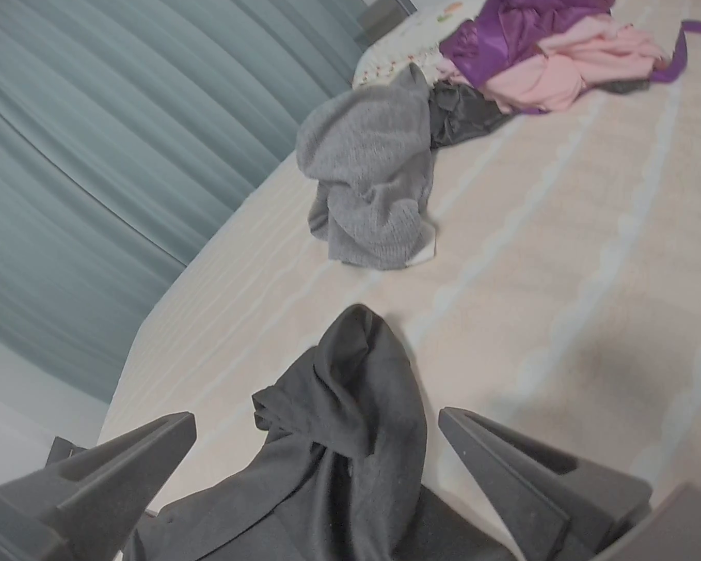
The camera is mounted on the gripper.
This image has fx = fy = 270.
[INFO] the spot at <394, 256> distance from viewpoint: 21.9 centimeters
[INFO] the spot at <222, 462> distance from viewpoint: 21.4 centimeters
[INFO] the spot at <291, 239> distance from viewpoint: 42.3 centimeters
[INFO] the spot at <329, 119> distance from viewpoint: 26.9 centimeters
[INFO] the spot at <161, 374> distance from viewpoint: 47.0 centimeters
